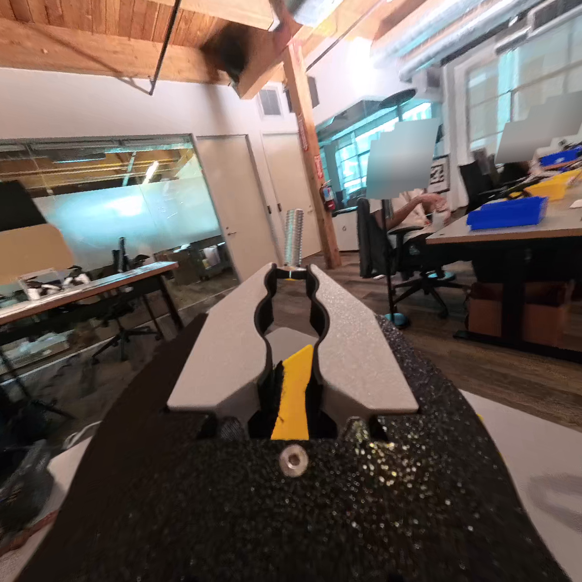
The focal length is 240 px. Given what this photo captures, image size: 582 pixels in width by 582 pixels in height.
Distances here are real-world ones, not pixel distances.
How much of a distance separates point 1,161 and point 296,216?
4.20m

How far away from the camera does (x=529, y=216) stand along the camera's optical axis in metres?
1.16

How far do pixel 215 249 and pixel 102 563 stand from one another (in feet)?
14.38

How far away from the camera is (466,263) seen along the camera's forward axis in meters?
2.76

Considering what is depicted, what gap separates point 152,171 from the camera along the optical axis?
3464 mm

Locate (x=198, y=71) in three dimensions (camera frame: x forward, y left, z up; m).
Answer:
(3.497, 1.322, 3.150)

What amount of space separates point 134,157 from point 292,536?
4.34 metres

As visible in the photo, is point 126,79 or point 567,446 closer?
point 567,446

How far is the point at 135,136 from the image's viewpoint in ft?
10.52

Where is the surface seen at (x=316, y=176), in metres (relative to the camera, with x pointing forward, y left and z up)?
(3.432, -0.364, 1.604)

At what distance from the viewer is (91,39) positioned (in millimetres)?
2788

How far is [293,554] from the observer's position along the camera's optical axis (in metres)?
0.04

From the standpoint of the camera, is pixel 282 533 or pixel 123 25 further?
pixel 123 25

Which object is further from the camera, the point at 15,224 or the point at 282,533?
the point at 15,224

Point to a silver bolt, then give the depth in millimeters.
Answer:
(293, 236), 130 millimeters

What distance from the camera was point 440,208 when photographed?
1730 mm

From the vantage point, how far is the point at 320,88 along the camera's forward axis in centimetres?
433.7

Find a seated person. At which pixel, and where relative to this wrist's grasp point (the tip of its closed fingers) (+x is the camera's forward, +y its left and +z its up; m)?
(409, 217), offset (1.720, -0.909, 0.548)

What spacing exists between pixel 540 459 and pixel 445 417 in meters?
0.40
